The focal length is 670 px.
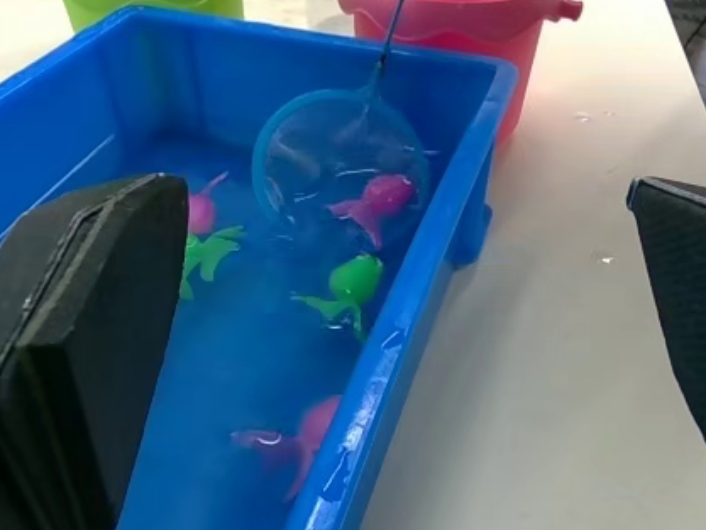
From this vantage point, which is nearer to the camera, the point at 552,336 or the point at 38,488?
the point at 38,488

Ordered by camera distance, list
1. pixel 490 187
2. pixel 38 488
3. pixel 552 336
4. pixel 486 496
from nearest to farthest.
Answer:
pixel 38 488 < pixel 486 496 < pixel 552 336 < pixel 490 187

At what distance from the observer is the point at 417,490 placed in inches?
8.23

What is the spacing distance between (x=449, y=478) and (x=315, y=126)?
0.490 feet

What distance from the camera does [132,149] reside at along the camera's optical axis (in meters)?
0.34

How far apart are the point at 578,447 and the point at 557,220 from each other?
4.83 inches

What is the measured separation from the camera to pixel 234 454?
0.21m

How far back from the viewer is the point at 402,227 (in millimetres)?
278

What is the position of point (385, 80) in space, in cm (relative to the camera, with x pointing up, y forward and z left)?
(7.7, 27.5, -1.3)

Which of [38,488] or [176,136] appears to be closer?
[38,488]

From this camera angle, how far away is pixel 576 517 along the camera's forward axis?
0.20 metres

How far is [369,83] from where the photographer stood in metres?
0.28

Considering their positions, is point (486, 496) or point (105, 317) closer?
point (105, 317)

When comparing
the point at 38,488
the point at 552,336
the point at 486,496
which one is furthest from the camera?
the point at 552,336

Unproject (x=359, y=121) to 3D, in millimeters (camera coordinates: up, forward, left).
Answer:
(61, 279, -3)

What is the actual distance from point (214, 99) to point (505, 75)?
0.15 m

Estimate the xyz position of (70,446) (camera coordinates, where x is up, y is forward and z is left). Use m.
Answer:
(-0.017, 0.064, 0.027)

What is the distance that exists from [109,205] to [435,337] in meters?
0.19

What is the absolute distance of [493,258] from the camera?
288 millimetres

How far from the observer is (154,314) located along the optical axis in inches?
3.20

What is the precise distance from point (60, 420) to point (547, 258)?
255 millimetres

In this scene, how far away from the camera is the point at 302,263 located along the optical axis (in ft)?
0.90
